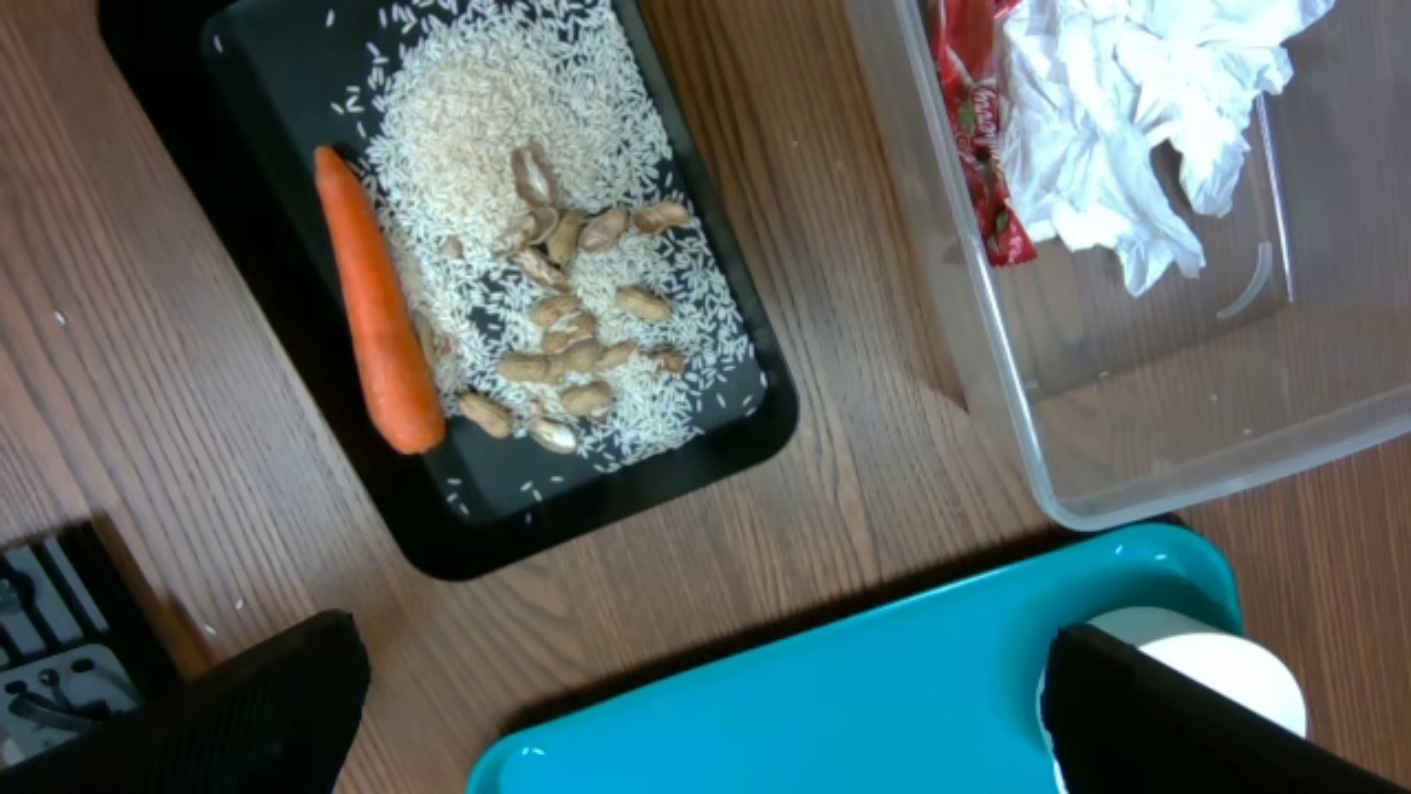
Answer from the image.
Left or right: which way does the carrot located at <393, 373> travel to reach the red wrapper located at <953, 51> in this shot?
right

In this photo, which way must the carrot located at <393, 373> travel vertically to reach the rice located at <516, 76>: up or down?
up

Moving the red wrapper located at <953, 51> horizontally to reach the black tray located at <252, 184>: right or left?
left

